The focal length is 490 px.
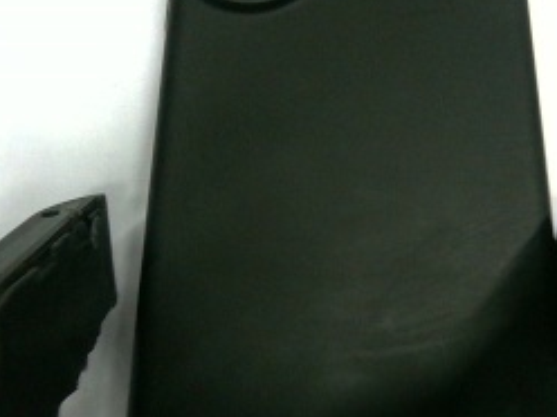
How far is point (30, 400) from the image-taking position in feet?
0.22

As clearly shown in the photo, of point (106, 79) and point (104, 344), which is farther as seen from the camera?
point (106, 79)

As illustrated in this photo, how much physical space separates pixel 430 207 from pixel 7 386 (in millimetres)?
70

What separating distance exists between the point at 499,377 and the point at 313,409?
3.1 cm

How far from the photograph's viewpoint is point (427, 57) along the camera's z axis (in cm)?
9.4

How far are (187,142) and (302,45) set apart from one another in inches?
1.15

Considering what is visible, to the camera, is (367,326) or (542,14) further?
(542,14)

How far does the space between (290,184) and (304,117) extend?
1.3cm

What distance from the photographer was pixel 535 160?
0.292 ft

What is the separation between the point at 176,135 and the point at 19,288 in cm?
4.0

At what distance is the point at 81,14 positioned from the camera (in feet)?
0.37

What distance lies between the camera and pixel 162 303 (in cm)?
8.5

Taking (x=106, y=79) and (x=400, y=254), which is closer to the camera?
(x=400, y=254)

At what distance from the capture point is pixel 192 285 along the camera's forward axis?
0.09 metres

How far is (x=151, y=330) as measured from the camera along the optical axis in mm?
84

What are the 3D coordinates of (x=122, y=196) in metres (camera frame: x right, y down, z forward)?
(-0.031, -0.002, 0.099)

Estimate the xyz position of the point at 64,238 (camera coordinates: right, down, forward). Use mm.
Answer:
(-33, 5, 75)

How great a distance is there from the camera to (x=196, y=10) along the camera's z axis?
98 millimetres

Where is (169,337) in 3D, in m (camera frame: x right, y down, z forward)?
(-0.019, 0.022, 0.084)

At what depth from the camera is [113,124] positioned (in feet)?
0.35

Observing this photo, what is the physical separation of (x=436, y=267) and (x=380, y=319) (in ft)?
0.04
